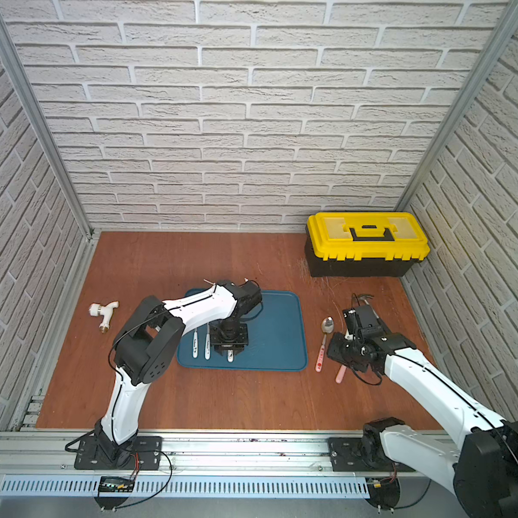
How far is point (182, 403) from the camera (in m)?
0.835
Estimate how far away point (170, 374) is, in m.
0.881
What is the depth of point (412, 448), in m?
0.569
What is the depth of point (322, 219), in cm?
103.1
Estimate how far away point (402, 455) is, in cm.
59.5
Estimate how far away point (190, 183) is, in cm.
110.1
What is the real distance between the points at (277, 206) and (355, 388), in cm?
66.2
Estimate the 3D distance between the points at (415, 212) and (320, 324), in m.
0.537
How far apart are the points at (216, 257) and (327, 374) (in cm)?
53.9
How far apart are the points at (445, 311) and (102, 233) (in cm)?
121.2
